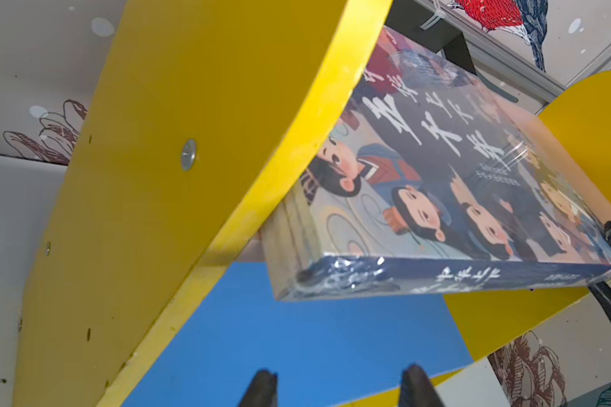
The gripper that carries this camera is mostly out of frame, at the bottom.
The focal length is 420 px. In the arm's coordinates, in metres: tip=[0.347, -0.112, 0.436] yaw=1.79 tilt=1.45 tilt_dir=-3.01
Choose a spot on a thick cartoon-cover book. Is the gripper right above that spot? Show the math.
Thick cartoon-cover book: at (439, 198)
Where the gripper would land: below the image
Gap right in the image ~ 0.042 m
Gap up in the image ~ 0.074 m
Image right, in the arm's axes = (cos(yaw), sin(yaw)) = (cos(1.79), sin(1.79)) = (-0.217, 0.976)
Image up, in the arm's axes = (-sin(yaw), cos(yaw)) = (-0.976, -0.217)
Move = gap right * image right + gap up * image up = 0.042 * (-0.217, 0.976) + 0.074 * (-0.976, -0.217) = (-0.081, 0.025) m
Target = tip + move = (0.347, -0.112) + (-0.081, 0.025) = (0.266, -0.087) m
Distance to move = sqrt((-0.081)**2 + 0.025**2) = 0.085 m
Lined up (within 0.02 m)? 0.085 >= 0.02, so no
